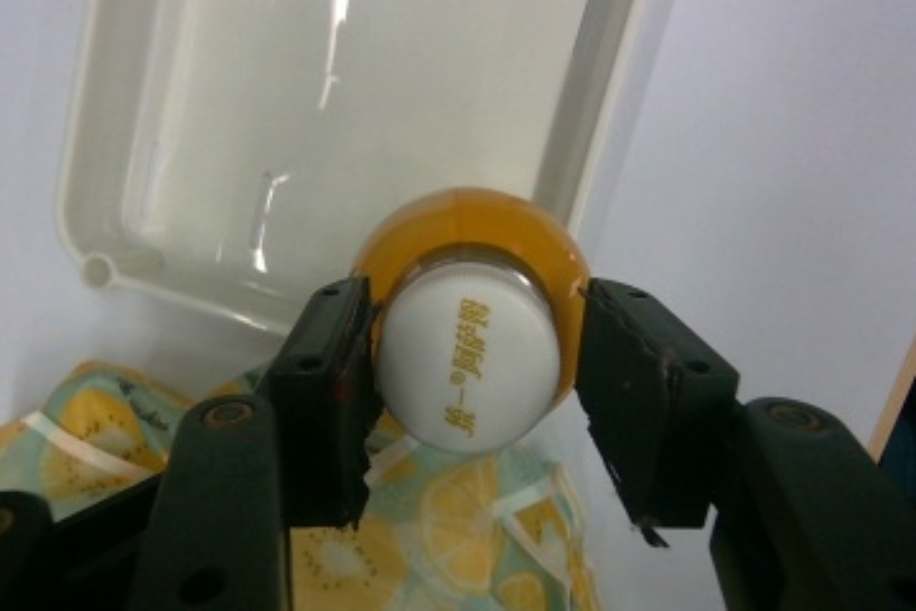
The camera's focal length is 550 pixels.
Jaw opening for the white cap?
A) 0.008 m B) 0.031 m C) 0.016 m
B
